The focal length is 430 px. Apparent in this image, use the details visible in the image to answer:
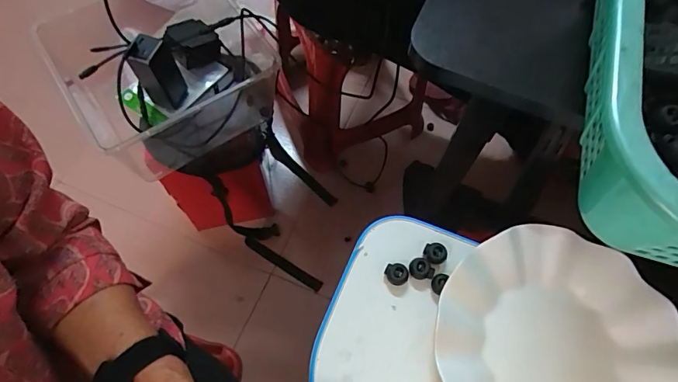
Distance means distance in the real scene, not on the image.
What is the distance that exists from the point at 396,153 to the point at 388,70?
0.278 meters

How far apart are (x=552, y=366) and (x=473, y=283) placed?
87mm

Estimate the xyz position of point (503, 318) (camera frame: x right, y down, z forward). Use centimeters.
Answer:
(13.2, 10.2, 34.7)

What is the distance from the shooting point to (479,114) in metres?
0.367

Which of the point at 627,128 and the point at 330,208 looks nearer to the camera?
the point at 627,128

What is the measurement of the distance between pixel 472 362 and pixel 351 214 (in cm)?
76.9

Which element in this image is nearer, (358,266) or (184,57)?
(358,266)

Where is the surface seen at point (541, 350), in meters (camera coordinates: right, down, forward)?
(0.160, 0.126, 0.343)

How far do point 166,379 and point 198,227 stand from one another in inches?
32.05

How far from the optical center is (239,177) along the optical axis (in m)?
0.904

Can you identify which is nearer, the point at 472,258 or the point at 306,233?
the point at 472,258

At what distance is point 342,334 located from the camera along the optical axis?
34.4cm

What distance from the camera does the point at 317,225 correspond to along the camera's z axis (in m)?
1.102

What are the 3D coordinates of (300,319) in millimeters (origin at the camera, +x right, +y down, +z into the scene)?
(-89, 297, 1001)

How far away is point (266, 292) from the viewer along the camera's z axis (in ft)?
3.345

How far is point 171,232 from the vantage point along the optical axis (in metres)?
1.069

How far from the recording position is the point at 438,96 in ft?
3.936

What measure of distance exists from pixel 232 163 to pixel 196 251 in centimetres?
36.7

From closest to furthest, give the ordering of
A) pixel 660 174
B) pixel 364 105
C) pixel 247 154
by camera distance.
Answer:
pixel 660 174 → pixel 247 154 → pixel 364 105

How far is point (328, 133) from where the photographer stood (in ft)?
3.356

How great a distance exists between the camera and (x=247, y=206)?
1010 mm

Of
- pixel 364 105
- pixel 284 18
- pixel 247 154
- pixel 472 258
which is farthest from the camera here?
pixel 364 105

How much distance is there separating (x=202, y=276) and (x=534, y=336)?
0.853m
